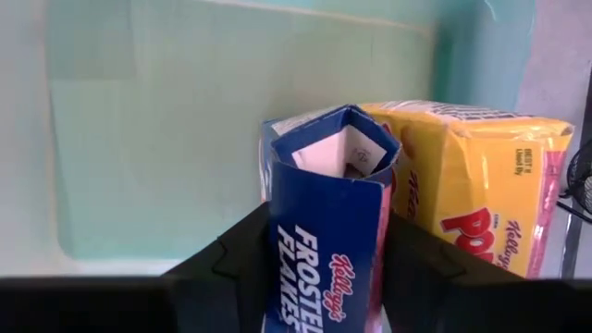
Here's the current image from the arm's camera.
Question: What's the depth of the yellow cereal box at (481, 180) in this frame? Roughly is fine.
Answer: 8 centimeters.

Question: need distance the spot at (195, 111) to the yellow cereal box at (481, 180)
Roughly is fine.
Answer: 16 centimeters.

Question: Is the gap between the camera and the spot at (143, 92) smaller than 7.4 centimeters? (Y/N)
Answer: N.

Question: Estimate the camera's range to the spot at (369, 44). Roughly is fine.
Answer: 19 centimeters.

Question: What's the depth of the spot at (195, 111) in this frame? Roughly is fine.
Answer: 19 centimeters.

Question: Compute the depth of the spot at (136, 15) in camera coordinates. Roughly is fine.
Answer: 17 centimeters.

